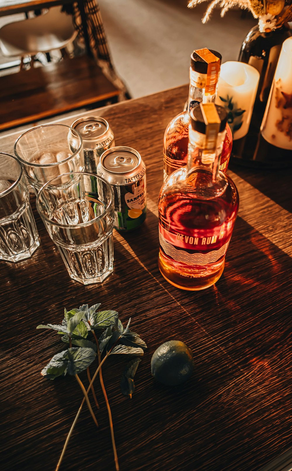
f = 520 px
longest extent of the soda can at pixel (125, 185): 99 millimetres
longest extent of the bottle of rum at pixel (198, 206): 199 millimetres
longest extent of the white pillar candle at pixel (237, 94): 102 millimetres
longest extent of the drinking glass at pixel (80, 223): 135 millimetres
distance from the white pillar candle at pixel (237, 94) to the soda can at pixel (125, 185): 214 millimetres
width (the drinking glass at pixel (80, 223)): 80 millimetres
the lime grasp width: 46 millimetres
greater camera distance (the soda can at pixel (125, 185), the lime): the soda can
